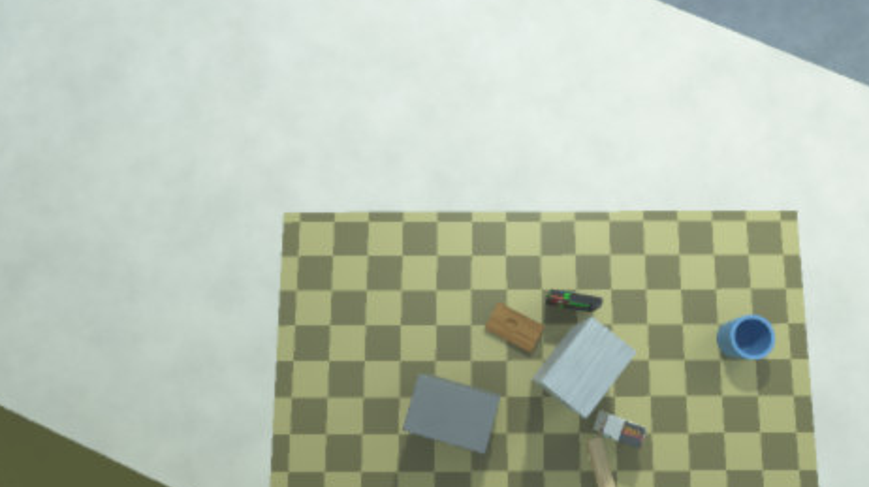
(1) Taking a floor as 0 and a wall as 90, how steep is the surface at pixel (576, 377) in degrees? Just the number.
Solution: 0
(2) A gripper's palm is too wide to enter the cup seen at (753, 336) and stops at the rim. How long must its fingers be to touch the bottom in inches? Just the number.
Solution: 2
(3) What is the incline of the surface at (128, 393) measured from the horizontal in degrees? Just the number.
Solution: 0
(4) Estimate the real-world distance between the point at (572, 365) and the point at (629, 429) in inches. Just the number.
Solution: 6
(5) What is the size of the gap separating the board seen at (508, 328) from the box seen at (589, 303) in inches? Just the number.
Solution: 1
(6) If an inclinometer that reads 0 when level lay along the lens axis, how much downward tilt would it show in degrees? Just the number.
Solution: 78
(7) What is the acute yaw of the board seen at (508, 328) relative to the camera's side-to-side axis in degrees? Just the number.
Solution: 29
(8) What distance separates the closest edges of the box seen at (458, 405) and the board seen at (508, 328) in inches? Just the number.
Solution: 2
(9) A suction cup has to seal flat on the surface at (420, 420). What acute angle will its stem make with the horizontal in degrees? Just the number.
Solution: 90
